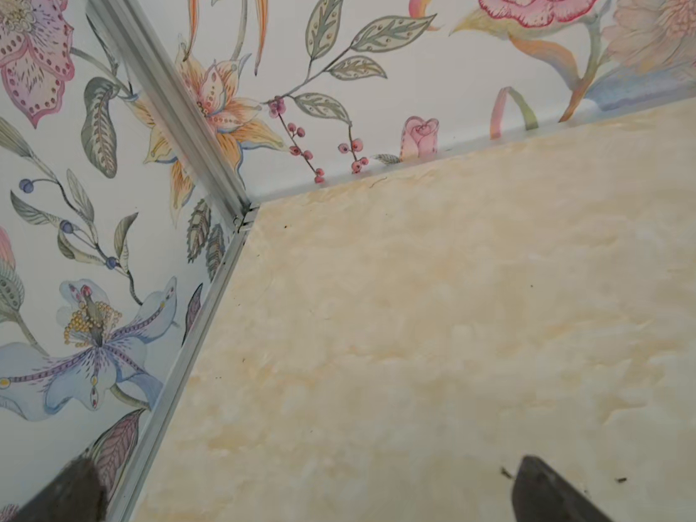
**between the surface at <519, 305> and the surface at <91, 154> which is further from camera**
surface at <91, 154>

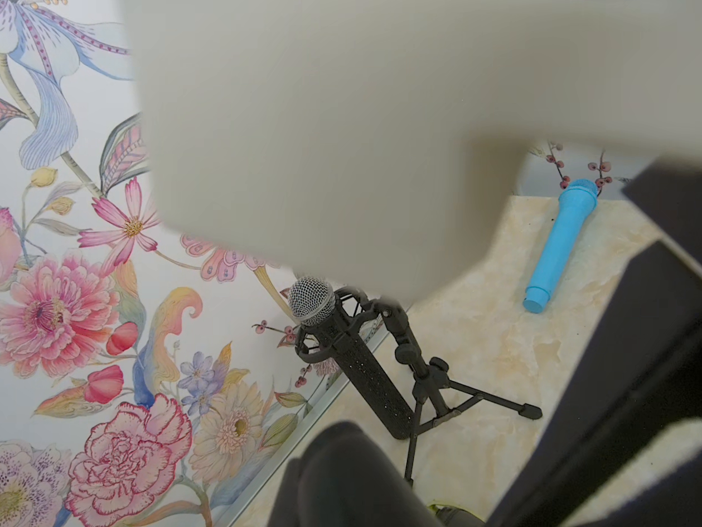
**between the surface at <301, 511> and the surface at <173, 250> which is further from camera**
surface at <173, 250>

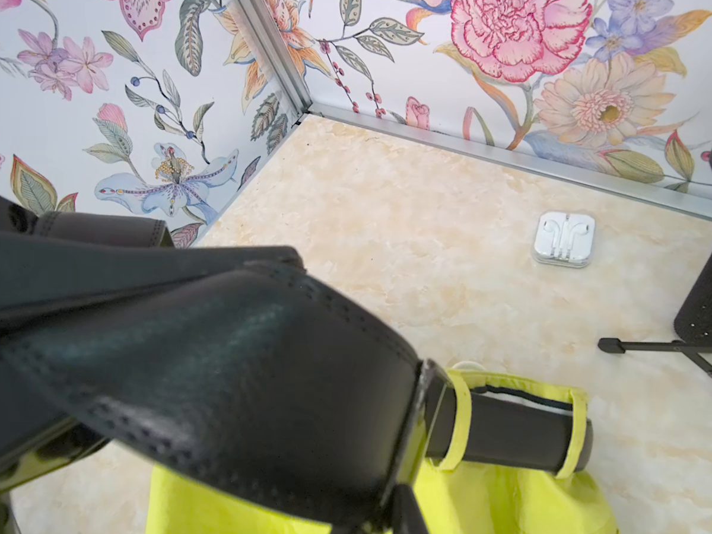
**between the surface at <160, 124> and the surface at <364, 270> which is further from camera**
surface at <160, 124>

